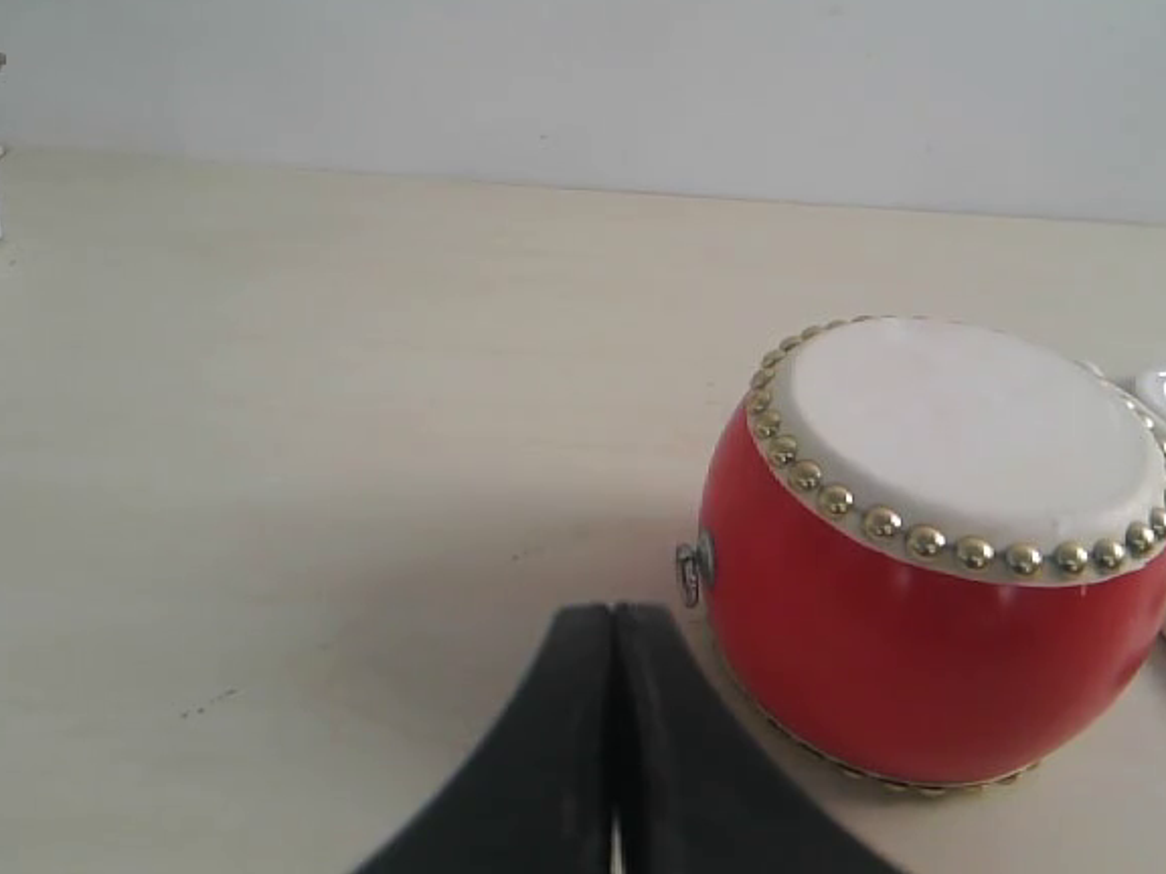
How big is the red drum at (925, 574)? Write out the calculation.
Actual span ≈ 14.0 cm
Opposite edges: (860, 769), (1006, 333)
Span in pixels = sqrt((1006 - 860)^2 + (769 - 333)^2) = 460 px
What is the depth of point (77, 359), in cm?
46.2
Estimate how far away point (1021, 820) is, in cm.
30.2
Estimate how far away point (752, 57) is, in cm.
62.0
